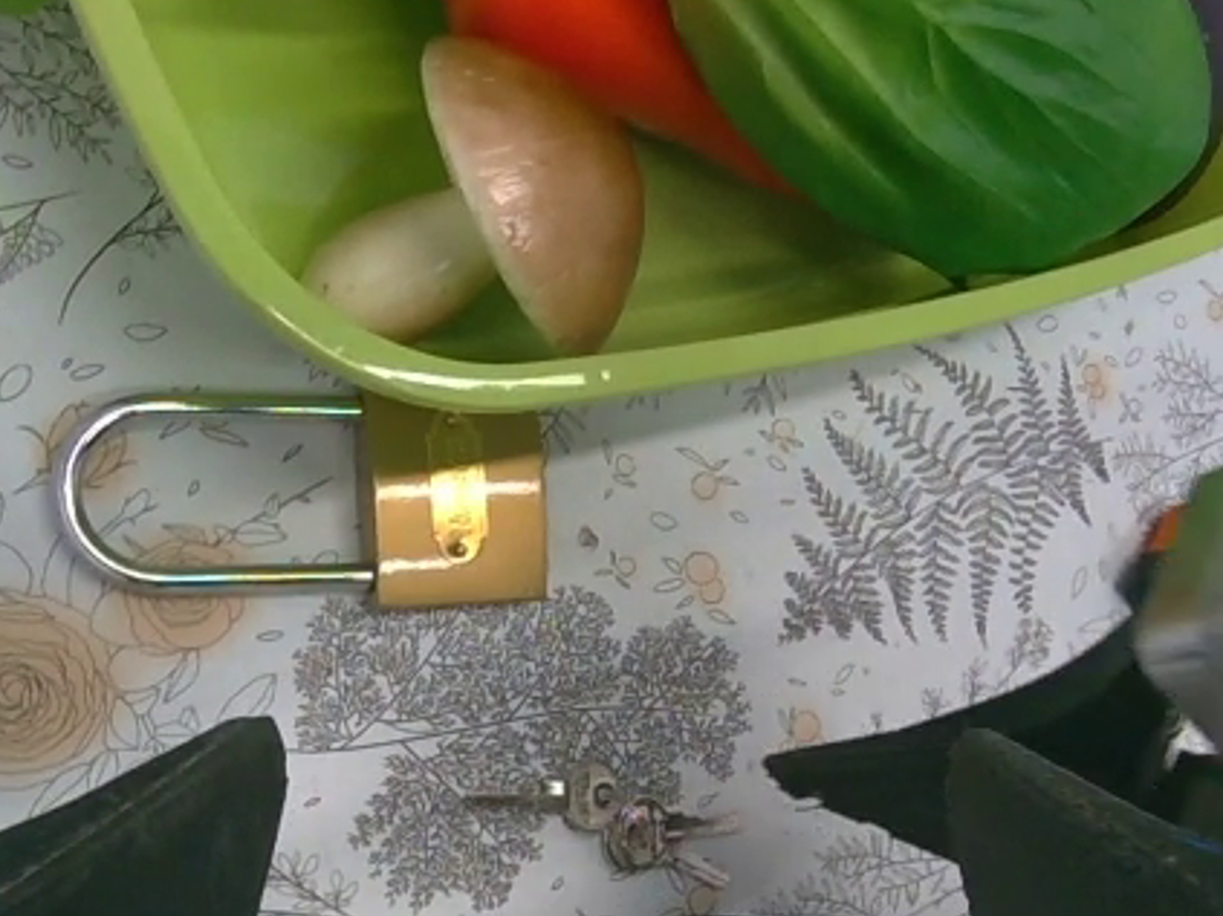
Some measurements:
[INFO] the brass padlock located at 455,533_width (cm): 5
[INFO] distance camera to the brass padlock located at 455,533 (cm): 28
[INFO] the brass padlock located at 455,533 longest dimension (cm): 11
